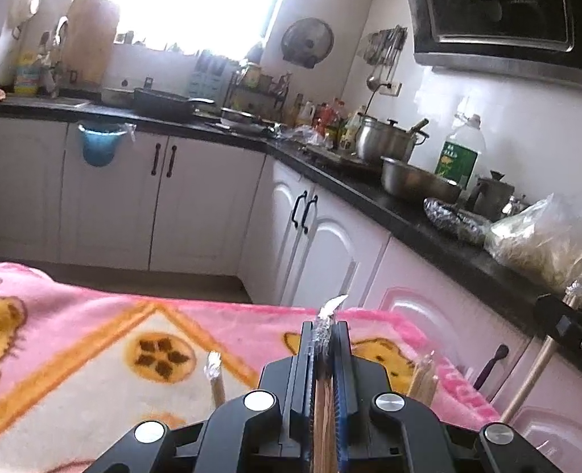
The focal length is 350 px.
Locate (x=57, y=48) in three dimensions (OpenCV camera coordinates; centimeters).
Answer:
(-107.1, -84.8, 115.0)

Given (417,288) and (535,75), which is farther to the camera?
(535,75)

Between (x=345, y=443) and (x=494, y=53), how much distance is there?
1349mm

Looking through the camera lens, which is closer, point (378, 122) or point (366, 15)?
point (378, 122)

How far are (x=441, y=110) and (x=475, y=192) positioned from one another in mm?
565

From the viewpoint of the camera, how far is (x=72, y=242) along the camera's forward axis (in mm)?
1247

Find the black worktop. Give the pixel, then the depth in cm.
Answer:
(429, 241), 62.0 cm

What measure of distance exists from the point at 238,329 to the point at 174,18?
1.771m

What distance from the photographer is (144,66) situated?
1.557 metres

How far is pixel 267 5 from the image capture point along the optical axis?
5.563ft

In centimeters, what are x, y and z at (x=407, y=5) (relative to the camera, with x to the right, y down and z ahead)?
(60.2, -127.3, 154.4)

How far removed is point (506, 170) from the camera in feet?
3.388

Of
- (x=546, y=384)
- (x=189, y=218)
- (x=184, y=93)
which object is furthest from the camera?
(x=184, y=93)

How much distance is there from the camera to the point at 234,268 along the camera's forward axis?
62.92 inches

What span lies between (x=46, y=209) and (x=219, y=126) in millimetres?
800

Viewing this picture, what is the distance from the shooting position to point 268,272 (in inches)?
52.61

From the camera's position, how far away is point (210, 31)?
165.1 centimetres

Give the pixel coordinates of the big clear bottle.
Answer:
(460, 149)

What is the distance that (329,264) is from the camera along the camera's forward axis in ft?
3.173
